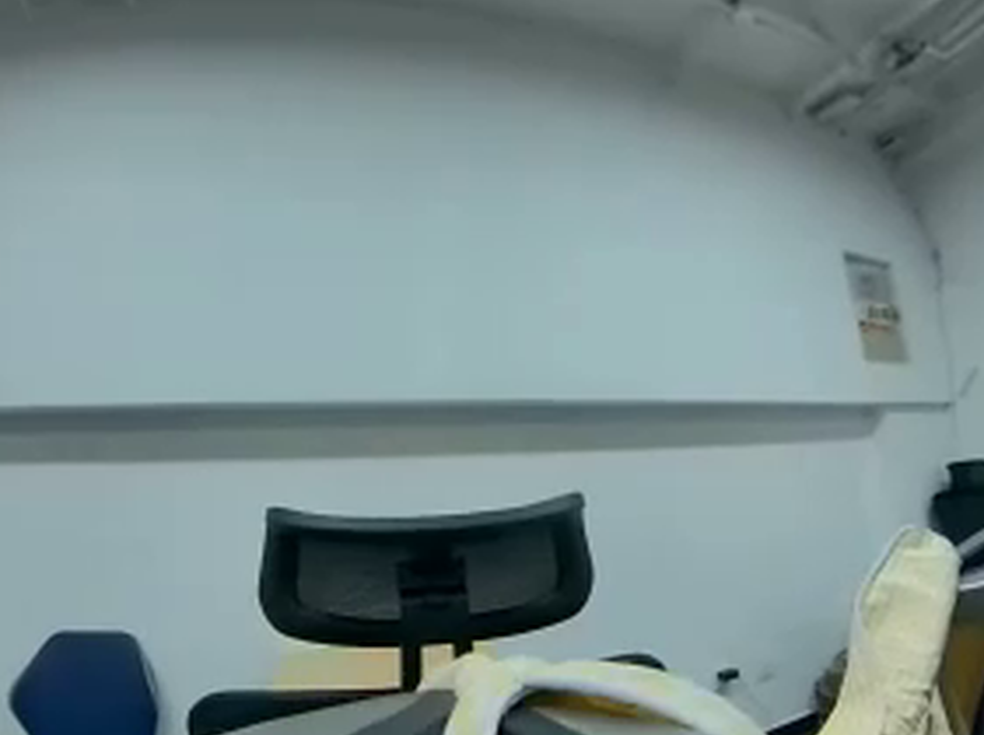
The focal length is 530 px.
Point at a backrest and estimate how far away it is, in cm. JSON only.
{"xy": [341, 582], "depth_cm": 48.2}
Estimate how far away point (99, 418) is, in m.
1.442
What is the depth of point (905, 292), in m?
2.310
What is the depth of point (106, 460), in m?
1.434
